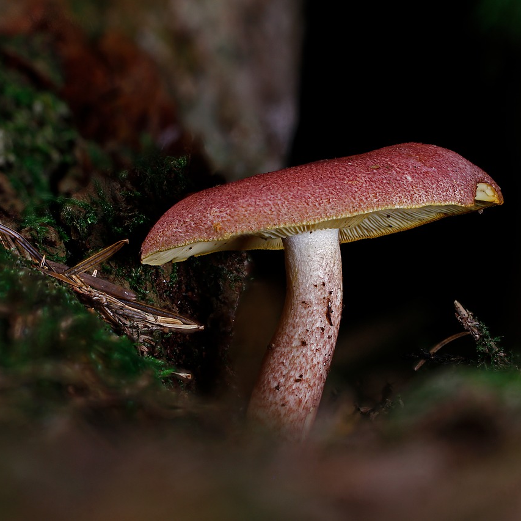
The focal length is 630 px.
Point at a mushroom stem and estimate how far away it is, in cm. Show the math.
Position in the image: (302, 336)
Edge pixels: (280, 435), (324, 230)
Apparent size = √((324 - 280)² + (435 - 230)²) = 210 px
True size ≈ 5.0 cm
Depth = focal length · true size / apparent size = 630 · 5.0 / 210 = 15.0 cm
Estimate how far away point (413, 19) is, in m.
0.206
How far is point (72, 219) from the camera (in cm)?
15.0
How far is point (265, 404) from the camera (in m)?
0.142
